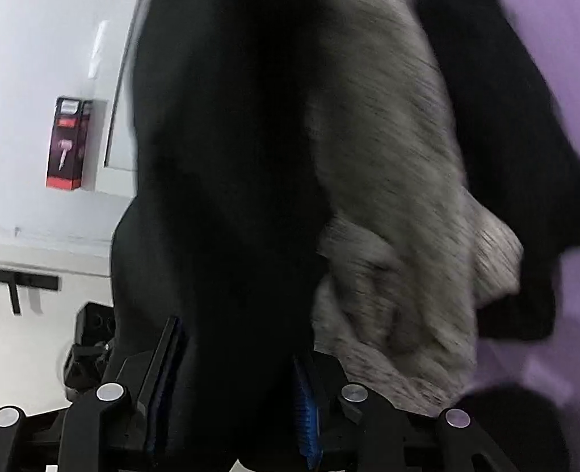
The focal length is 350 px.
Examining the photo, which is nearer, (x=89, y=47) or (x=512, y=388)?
(x=512, y=388)

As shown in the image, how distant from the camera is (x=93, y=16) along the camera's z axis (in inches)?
26.25

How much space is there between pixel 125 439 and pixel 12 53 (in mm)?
1024

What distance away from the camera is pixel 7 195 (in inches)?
29.21

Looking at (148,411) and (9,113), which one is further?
(9,113)

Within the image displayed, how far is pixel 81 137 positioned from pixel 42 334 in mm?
697

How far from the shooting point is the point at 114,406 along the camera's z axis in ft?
0.23

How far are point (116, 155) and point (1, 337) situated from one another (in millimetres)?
790

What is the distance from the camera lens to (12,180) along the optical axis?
0.73 metres

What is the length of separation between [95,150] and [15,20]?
475 millimetres

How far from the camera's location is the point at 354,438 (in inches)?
2.80

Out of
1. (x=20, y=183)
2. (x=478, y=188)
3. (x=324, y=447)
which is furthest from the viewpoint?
(x=20, y=183)

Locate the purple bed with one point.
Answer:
(579, 5)

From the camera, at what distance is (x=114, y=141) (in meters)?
0.71

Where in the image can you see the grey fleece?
(397,181)

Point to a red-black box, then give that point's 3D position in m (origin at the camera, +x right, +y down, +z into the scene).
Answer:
(68,143), at (-0.503, -0.220, 0.671)

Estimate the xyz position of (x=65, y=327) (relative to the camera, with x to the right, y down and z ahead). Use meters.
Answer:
(-0.725, 0.303, 0.946)

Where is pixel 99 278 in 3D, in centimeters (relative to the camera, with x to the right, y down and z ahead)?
(-58.3, 13.0, 95.9)

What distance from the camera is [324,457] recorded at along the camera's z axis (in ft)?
0.22

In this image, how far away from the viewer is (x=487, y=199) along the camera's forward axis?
0.17 metres
